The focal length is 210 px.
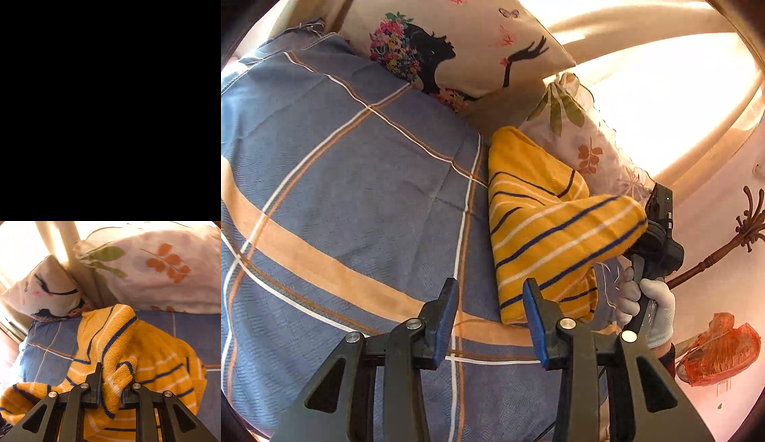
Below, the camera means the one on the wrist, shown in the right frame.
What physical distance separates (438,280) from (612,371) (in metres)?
0.15

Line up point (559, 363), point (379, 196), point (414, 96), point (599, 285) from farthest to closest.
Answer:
point (599, 285) > point (414, 96) > point (379, 196) > point (559, 363)

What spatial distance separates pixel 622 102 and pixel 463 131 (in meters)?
0.38

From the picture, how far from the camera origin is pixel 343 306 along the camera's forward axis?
11.1 centimetres

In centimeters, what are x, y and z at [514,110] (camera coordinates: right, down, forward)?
(5.0, -25.8, 40.5)

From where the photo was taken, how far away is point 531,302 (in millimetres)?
94

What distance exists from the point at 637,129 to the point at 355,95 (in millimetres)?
610

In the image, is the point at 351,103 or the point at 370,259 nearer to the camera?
the point at 370,259

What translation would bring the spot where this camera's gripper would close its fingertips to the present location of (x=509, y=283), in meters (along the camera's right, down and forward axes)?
(0.018, 0.021, 0.072)

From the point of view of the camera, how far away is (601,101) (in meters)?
0.36

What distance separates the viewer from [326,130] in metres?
0.15

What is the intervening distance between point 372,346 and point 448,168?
24.1cm

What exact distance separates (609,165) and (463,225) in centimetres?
39.9

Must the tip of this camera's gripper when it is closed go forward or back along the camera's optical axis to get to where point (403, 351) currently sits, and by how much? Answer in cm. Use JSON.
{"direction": "back", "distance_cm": 7.0}

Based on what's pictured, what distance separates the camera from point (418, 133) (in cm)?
25.8

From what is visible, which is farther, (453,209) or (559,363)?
(453,209)

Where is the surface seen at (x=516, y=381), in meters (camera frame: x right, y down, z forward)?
(0.026, 0.156, 0.170)

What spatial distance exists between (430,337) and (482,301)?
13.4cm

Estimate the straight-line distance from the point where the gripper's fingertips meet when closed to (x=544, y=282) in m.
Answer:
0.08

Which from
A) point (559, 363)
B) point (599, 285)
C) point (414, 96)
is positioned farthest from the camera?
point (599, 285)

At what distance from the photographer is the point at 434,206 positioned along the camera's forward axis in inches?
8.62

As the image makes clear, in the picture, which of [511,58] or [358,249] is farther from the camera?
[511,58]

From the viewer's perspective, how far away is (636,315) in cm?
19.9

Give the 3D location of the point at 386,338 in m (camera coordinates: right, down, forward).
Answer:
(-0.042, 0.045, 0.068)

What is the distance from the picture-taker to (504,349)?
0.19 metres

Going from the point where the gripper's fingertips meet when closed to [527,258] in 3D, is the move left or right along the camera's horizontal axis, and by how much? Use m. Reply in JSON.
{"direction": "right", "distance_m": 0.035}

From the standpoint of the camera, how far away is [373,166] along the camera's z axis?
7.23 inches
